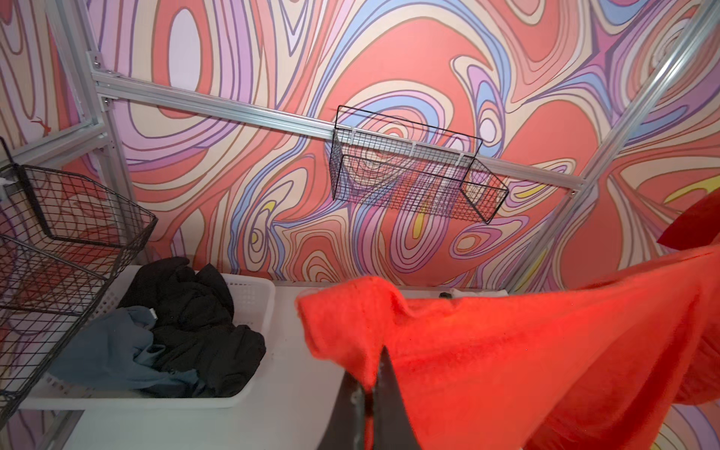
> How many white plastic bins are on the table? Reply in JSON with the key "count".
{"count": 1}
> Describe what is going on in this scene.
A gripper is over a white work surface, with a bright red-orange cloth stretched out in front of it. A white bin holding dark and grey-blue fabric sits to the left, and wire baskets are mounted on a metal frame. The wall behind is covered in a colourful swirling pattern.
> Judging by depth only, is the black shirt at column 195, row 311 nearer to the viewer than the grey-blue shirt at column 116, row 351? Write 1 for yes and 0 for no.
0
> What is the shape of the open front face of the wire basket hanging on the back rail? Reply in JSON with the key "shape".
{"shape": "rectangle"}
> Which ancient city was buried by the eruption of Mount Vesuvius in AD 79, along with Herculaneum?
Pompeii was buried by that eruption along with Herculaneum.
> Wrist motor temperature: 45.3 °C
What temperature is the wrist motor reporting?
The wrist motor is reporting 45.3 °C.
